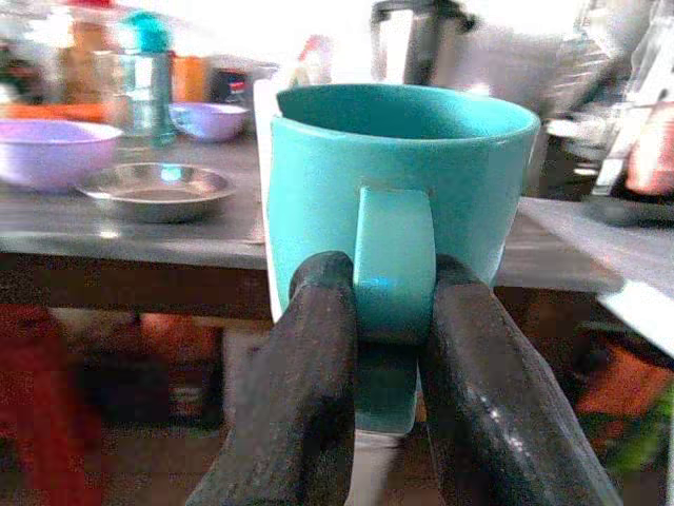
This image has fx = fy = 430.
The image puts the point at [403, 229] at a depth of 0.08 m.
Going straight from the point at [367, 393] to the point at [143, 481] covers 1.07 m.
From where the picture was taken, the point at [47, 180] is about 0.46 m away.
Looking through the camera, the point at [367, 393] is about 0.09 m away.
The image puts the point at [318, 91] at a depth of 0.16 m.
